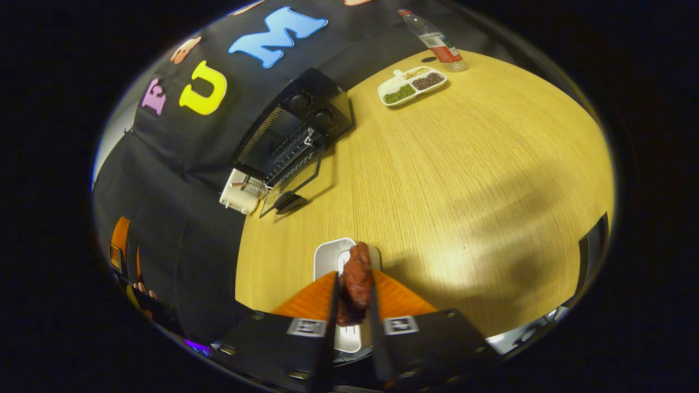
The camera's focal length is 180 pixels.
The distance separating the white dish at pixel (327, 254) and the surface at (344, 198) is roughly 10.6 centimetres.
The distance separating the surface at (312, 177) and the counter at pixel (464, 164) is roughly 23.0 centimetres.
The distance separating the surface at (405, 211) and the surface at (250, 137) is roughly 37.8 centimetres.
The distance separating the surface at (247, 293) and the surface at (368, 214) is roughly 53.6 centimetres.
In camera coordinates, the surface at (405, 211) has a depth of 19.3 centimetres.
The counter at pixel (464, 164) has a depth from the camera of 16.1 centimetres.
